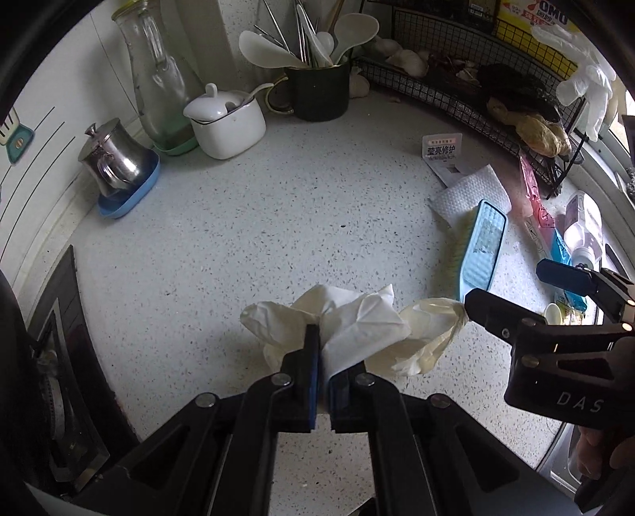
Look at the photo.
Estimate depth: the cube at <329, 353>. I don't see the cube anywhere in the frame.
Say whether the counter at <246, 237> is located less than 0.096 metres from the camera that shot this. Nope.
